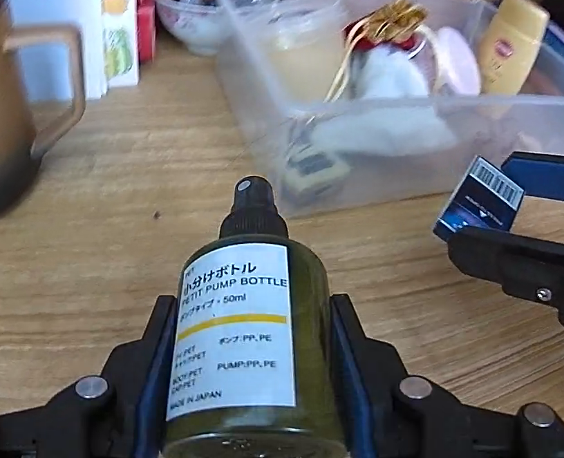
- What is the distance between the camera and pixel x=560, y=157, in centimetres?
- 14.3 centimetres
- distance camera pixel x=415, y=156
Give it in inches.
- 8.3 inches
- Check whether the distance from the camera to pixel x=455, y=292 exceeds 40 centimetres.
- no
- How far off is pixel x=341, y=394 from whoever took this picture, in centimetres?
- 8.8 centimetres
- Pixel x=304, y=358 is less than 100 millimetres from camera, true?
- yes
